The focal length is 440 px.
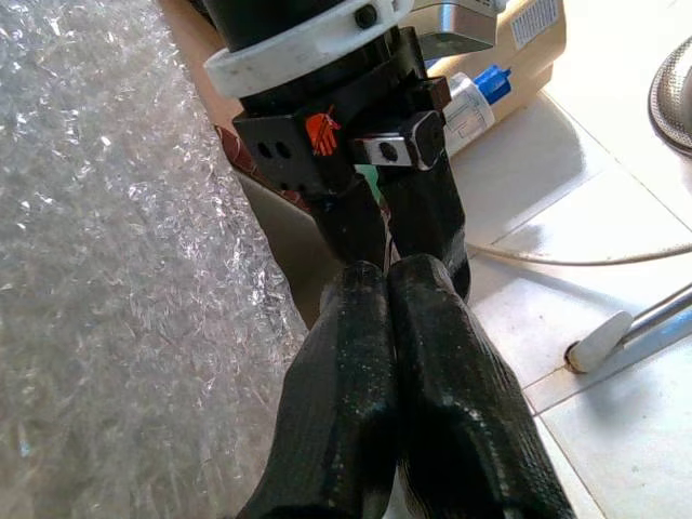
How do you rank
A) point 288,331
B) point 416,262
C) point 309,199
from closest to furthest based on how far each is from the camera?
point 416,262 < point 288,331 < point 309,199

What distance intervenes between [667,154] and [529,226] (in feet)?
0.55

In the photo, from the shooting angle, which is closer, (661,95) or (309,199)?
(309,199)

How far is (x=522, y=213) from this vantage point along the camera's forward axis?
1.776 feet

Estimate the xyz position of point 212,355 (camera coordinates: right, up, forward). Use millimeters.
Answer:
(-34, -26, 113)

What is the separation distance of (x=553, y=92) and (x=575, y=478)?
462 millimetres

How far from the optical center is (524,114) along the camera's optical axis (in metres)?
0.58

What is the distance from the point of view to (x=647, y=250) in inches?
18.60

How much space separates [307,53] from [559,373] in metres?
0.48

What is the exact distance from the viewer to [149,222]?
116mm

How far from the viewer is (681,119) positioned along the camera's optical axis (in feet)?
1.56

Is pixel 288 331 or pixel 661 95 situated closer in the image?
pixel 288 331

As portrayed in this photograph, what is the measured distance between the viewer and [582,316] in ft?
1.58

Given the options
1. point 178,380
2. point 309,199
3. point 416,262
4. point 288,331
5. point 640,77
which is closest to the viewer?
point 416,262

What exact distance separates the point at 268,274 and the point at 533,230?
47.3cm

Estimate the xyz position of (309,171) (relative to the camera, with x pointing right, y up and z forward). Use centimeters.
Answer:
(-1.1, 2.5, 13.4)

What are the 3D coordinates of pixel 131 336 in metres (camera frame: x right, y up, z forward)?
(-0.049, -0.019, 0.100)

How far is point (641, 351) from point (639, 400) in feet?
0.16

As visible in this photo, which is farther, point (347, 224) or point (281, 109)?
point (347, 224)

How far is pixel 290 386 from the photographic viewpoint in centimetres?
6.0

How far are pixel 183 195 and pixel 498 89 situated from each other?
364 millimetres

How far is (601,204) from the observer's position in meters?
0.51

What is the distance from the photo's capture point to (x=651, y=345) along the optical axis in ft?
1.44
